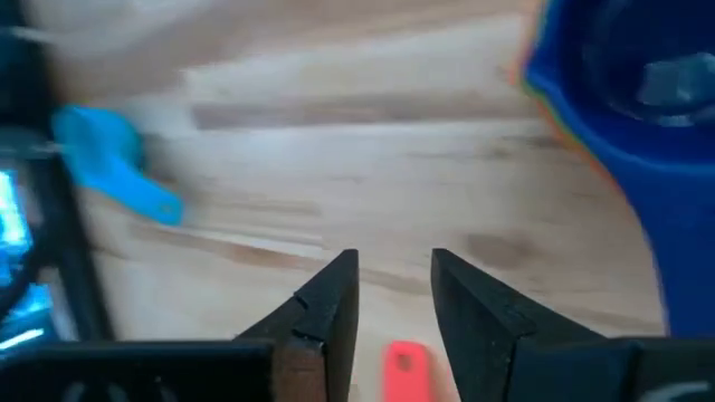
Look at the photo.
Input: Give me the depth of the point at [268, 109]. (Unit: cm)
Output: 23.7 centimeters
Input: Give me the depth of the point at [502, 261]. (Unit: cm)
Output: 18.5 centimeters
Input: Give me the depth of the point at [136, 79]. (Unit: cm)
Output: 29.9 centimeters
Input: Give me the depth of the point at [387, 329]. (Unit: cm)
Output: 23.3 centimeters
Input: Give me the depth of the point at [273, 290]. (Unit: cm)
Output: 28.0 centimeters
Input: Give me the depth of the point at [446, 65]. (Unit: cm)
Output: 17.4 centimeters
